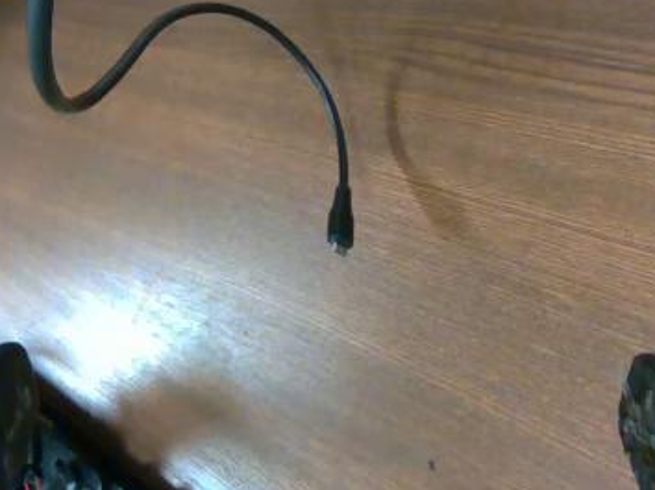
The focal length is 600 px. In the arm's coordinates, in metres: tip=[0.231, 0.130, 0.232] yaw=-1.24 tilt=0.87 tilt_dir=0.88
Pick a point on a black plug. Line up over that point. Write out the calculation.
Black plug: pixel (341, 224)
Where the gripper would land: (593, 349)
Error right in the picture: about -0.142 m
Error up in the picture: about 0.073 m
Picture right, in the arm's axes = (cos(yaw), sin(yaw)) = (cos(-1.24), sin(-1.24)) = (0.325, -0.946)
Picture up, in the arm's axes = (-sin(yaw), cos(yaw)) = (0.946, 0.325)
Move = error right * picture right + error up * picture up = -0.142 * (0.325, -0.946) + 0.073 * (0.946, 0.325) = (0.023, 0.158) m
New position = tip + move = (0.231, 0.130) + (0.023, 0.158) = (0.254, 0.288) m
Length of the move = sqrt(0.023^2 + 0.158^2) = 0.160 m
Lined up before the move (within 0.02 m)? 0.160 >= 0.02, so no
